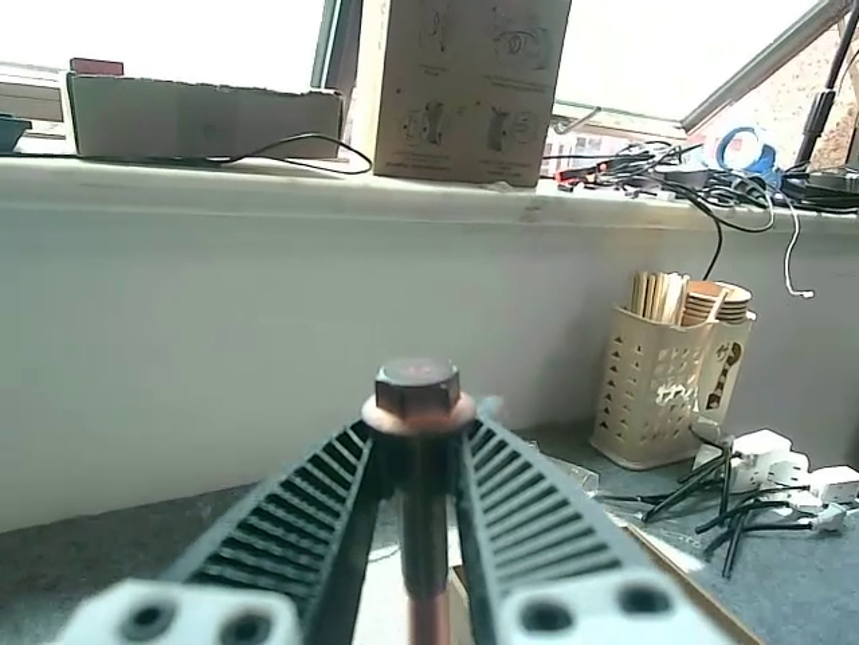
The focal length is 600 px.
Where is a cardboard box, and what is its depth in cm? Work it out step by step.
Position in the image: (458, 74)
Edges: (357, 79), (553, 93)
Span in pixels = √((553 − 357)² + (93 − 79)²) = 196 px
Physical span ≈ 19.3 cm
Depth = focal length × physical span / span in pixels = 600 × 19.3 / 196 = 59.1 cm
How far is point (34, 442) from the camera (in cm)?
43.1
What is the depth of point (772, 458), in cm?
59.9
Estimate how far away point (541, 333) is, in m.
0.648
